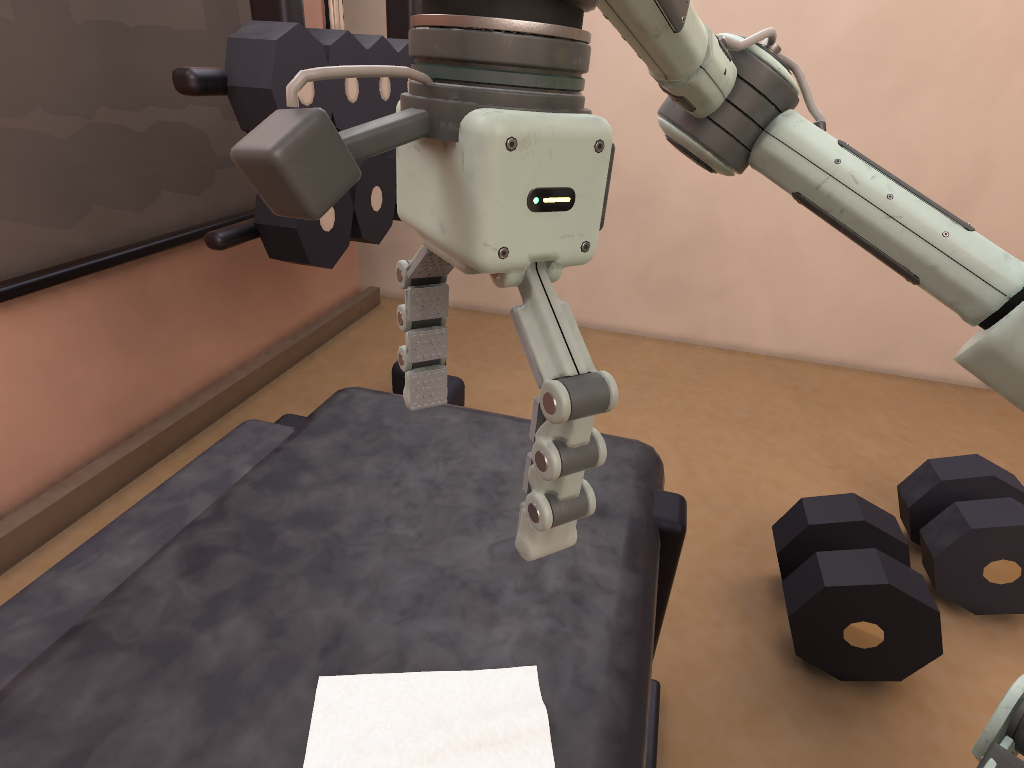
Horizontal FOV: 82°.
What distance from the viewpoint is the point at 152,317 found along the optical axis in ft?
5.20

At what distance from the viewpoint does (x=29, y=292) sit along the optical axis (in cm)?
122.0

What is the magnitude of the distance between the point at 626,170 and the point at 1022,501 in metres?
1.63

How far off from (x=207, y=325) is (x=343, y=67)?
1.84 m

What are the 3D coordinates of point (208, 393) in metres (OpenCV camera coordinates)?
(-0.924, 0.029, 1.786)

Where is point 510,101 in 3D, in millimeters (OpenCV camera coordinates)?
(0, -90, 187)

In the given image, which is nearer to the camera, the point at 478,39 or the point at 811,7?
the point at 478,39

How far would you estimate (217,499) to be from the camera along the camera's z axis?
2.409ft

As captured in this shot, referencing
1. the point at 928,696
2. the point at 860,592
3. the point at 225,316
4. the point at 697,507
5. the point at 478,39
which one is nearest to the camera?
the point at 478,39

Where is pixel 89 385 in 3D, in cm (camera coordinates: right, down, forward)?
(-103.7, 0.4, 143.9)

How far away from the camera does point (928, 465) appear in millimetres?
1417

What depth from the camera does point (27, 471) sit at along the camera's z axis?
1326 mm

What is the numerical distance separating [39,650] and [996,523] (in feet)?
5.16

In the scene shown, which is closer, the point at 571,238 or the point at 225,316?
the point at 571,238

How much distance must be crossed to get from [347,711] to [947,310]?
254.6cm

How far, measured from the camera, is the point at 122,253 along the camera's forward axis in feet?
4.65

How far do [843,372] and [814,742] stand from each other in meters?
1.71

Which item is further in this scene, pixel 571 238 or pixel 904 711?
pixel 904 711

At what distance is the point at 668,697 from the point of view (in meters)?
1.08

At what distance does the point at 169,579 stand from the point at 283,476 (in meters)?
0.19

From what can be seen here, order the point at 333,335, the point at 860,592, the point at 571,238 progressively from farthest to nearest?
the point at 333,335, the point at 860,592, the point at 571,238

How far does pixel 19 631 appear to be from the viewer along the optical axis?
0.56 m

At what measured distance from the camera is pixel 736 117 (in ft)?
1.42
